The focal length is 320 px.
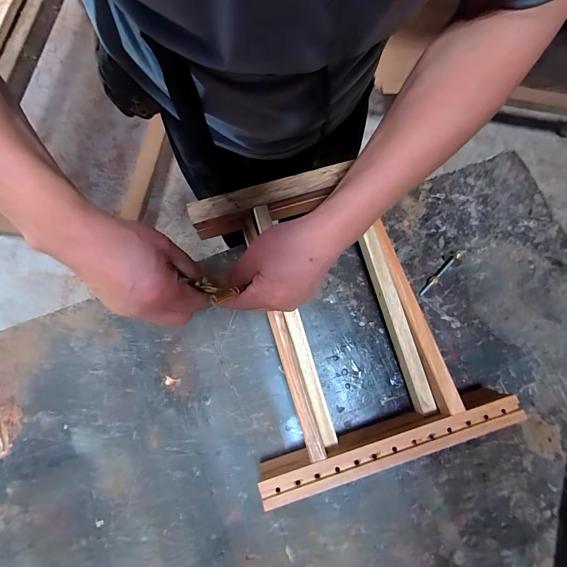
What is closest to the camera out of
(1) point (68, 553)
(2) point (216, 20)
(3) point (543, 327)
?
(2) point (216, 20)

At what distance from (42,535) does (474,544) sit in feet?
1.787

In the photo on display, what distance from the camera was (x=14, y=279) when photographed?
1135 mm

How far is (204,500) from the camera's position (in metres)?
0.407

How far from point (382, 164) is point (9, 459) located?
1.867ft

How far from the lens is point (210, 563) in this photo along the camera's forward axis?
0.392 m

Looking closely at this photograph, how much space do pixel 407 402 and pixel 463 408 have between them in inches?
2.92

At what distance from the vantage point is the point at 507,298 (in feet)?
1.554

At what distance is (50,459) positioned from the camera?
414 millimetres

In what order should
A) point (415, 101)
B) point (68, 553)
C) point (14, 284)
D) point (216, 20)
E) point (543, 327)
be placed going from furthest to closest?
point (14, 284)
point (543, 327)
point (68, 553)
point (415, 101)
point (216, 20)

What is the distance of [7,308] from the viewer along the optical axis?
3.671 feet

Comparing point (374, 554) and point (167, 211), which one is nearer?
point (374, 554)

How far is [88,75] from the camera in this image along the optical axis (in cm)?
127.6

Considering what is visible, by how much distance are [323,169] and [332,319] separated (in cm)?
21.6

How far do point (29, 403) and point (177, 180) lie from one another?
3.277 feet

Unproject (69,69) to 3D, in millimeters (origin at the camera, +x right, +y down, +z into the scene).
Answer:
(-844, -844, 1244)

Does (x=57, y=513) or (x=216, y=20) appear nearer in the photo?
(x=216, y=20)

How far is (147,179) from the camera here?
1070mm

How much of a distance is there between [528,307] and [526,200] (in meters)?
0.174

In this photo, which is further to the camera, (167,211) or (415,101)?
(167,211)

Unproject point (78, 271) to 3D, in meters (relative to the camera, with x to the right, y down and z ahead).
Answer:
(-0.173, -0.010, 0.266)

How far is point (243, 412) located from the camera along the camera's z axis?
1.424 ft

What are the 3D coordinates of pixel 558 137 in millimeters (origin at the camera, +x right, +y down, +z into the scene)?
(1206, -642, 1386)
